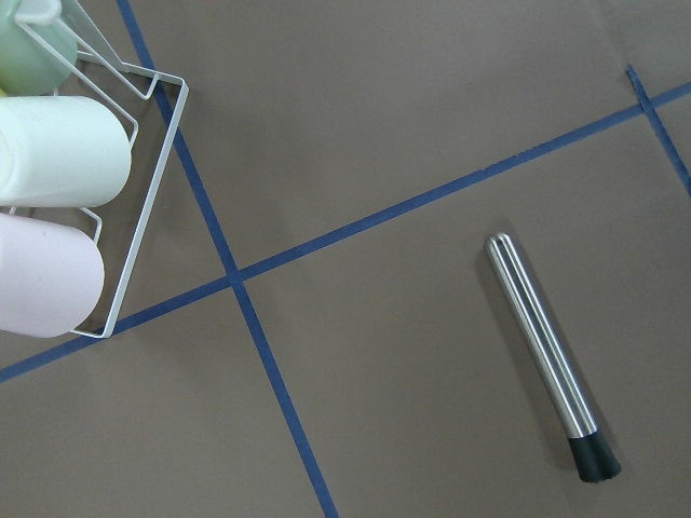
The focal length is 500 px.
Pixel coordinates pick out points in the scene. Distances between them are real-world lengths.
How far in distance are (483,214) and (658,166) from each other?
167 millimetres

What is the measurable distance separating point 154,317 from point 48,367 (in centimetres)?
9.3

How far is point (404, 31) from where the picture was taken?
0.46 m

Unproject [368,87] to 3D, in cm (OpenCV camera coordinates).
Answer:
(2.0, -15.5, 44.8)

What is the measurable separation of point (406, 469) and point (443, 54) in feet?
1.19

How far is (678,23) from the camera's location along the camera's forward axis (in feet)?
1.54

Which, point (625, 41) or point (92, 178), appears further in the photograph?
point (625, 41)

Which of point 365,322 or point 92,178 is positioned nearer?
point 92,178

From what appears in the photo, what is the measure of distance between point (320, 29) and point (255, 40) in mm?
59

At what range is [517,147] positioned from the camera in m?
0.45

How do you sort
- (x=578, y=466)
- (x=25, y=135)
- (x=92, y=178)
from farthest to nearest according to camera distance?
1. (x=578, y=466)
2. (x=92, y=178)
3. (x=25, y=135)

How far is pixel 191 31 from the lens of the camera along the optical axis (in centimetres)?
44.8

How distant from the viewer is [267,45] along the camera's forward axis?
1.475 feet

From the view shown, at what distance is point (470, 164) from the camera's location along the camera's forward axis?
0.44 metres

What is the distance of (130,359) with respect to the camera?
1.340ft

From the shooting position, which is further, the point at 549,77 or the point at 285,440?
the point at 549,77

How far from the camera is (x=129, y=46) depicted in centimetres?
44.4

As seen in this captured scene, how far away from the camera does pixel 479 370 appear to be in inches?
16.50

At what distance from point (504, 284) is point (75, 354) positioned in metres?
0.36

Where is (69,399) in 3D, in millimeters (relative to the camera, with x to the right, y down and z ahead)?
(-222, 111, 402)

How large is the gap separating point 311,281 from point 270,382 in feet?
0.29

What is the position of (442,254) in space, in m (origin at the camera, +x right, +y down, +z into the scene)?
(0.082, -0.007, 0.431)

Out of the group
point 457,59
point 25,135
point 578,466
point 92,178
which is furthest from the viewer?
point 457,59
